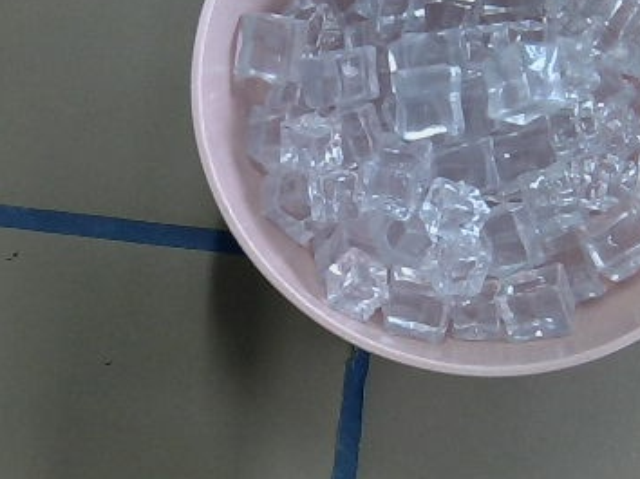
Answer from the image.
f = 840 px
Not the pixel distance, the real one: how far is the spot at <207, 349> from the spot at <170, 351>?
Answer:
About 16 mm.
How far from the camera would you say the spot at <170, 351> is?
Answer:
About 368 mm.
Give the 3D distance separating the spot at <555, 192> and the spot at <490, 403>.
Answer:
About 102 mm.
